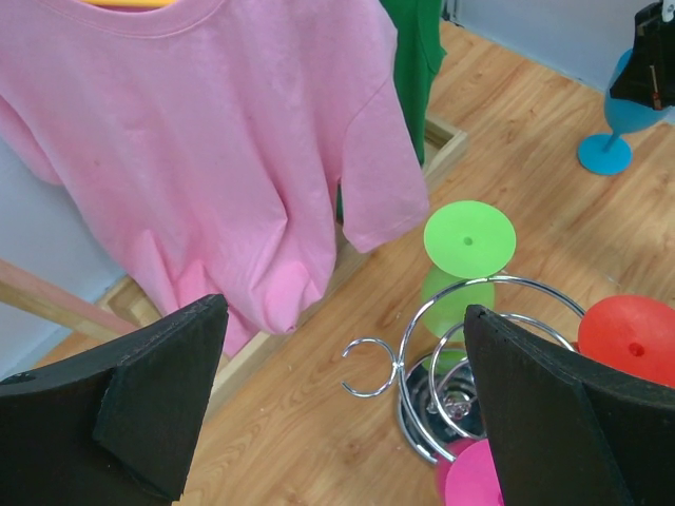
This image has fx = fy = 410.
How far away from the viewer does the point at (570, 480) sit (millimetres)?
It's roughly 78 millimetres from the lens.
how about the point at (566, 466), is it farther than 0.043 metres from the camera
yes
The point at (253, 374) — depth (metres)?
Maybe 0.57 metres.
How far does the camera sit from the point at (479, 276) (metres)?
0.33 metres from the camera.
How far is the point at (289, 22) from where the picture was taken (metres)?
Depth: 0.27 metres.
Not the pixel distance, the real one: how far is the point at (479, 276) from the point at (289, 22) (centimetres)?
Somewhere around 23 centimetres.
